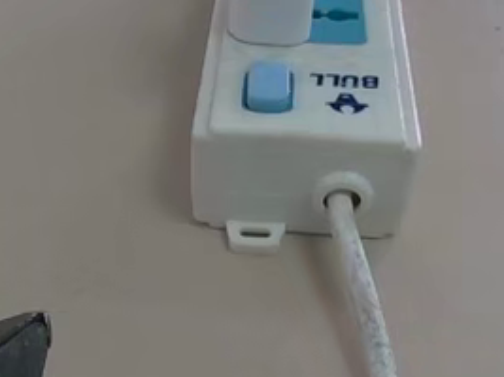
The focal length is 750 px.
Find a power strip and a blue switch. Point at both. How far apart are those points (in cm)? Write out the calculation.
Power strip: at (306, 121), depth: about 18.2 cm
Blue switch: at (268, 80), depth: about 18.6 cm
Difference in the image plane: about 1.5 cm
Depth difference = 18.6 - 18.2 = 0.4 cm
Straight-line distance = sqrt(difference in the image plane^2 + depth difference^2) = sqrt(1.5^2 + 0.4^2) = 1.6 cm
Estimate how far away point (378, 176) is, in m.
0.185
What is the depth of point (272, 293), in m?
0.191
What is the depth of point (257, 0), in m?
0.193
